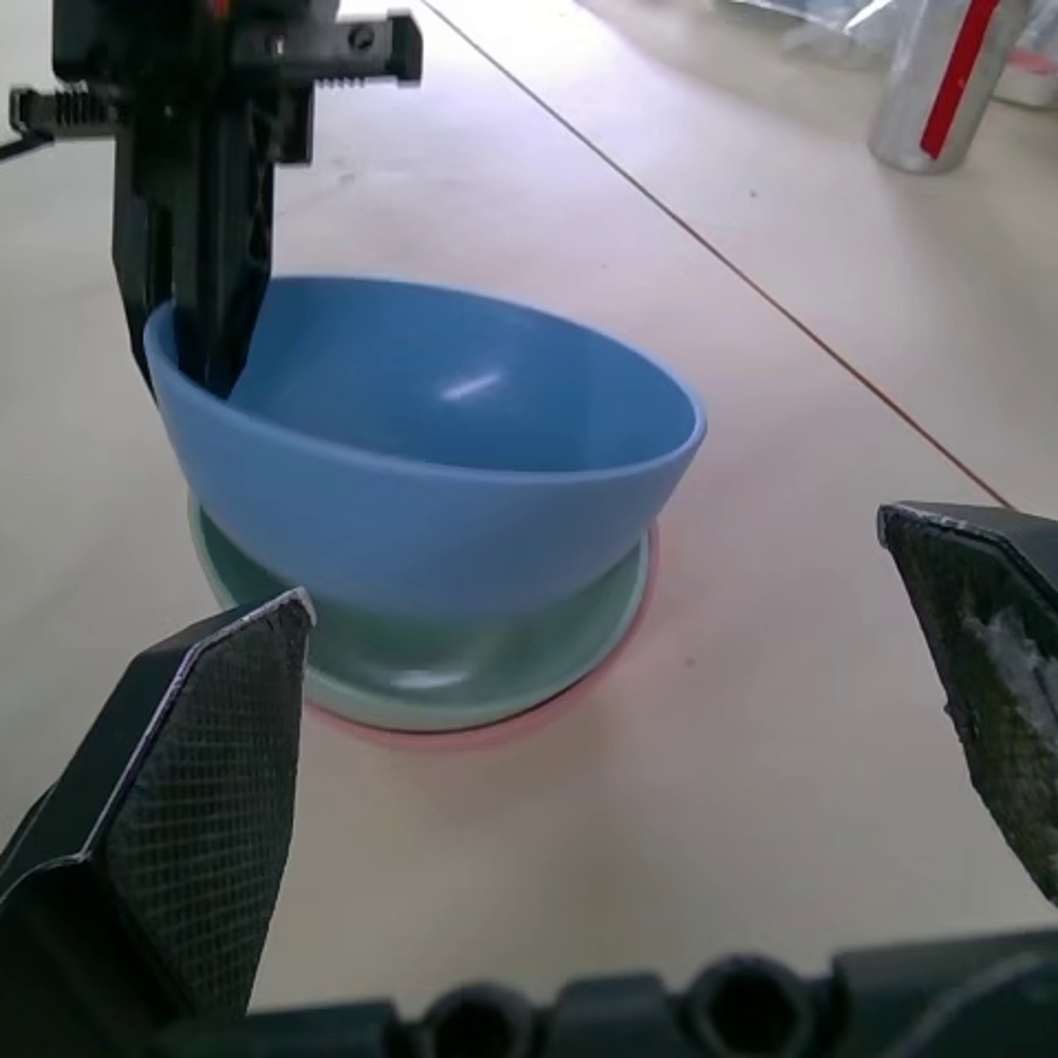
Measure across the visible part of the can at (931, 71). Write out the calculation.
Physical span ≈ 5.1 cm
Opposite edges: (895, 56), (990, 97)
Span in pixels = √((990 − 895)² + (97 − 56)²) = 103 px
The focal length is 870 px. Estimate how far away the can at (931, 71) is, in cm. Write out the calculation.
Depth = focal length × physical span / span in pixels = 870 × 5.1 / 103 = 43.1 cm
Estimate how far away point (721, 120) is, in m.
0.490
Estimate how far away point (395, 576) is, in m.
0.182
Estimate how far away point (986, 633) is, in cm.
7.8
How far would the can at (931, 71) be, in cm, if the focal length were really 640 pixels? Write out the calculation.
Depth = focal length × physical span / span in pixels = 640 × 5.1 / 103 = 31.7 cm
